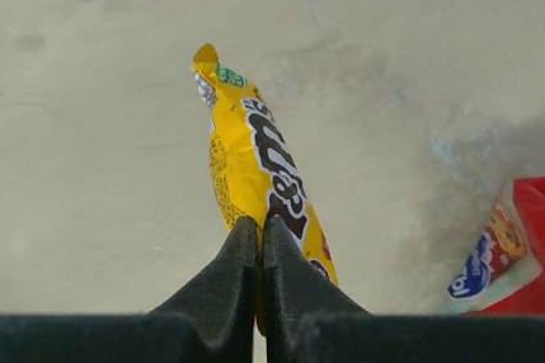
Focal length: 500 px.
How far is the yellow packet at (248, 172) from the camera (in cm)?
16.7
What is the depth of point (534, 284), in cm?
23.0
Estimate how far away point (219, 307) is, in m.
0.082
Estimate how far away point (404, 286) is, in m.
0.301
